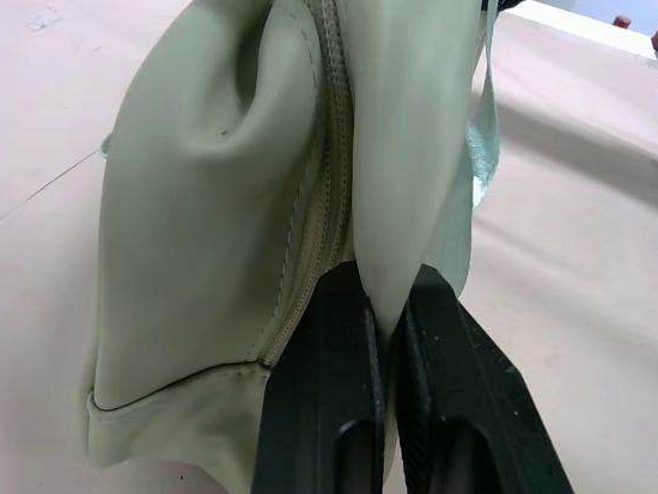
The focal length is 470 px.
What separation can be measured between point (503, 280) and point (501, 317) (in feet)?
0.087

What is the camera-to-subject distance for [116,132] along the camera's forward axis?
8.6cm

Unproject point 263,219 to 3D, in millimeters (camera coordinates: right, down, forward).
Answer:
(-12, -5, 89)

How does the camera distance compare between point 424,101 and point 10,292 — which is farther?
point 10,292

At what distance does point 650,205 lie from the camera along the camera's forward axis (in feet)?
1.109

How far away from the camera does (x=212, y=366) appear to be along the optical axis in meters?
0.105

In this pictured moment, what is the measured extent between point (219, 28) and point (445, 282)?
6.4 centimetres

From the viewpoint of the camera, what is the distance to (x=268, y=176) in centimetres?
8.5

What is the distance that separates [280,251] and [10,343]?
0.150 meters

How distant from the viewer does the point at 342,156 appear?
0.292 feet

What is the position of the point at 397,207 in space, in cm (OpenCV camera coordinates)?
(1.1, -0.6, 7.4)

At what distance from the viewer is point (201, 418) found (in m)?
0.112

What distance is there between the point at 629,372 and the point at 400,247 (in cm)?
21.8

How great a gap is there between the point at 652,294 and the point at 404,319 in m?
0.271

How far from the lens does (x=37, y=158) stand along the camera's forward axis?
10.05 inches

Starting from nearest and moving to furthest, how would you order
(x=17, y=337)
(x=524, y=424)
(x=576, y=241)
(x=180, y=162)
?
(x=524, y=424), (x=180, y=162), (x=17, y=337), (x=576, y=241)

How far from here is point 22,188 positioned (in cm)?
23.9

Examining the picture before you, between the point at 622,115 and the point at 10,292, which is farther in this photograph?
the point at 622,115

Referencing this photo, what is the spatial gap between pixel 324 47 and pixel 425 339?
56 millimetres

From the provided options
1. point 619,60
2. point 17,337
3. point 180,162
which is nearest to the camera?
point 180,162

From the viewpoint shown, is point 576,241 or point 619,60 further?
point 619,60

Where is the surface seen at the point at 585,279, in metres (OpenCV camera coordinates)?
(0.150, 0.019, 0.271)

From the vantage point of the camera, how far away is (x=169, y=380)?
0.104 m
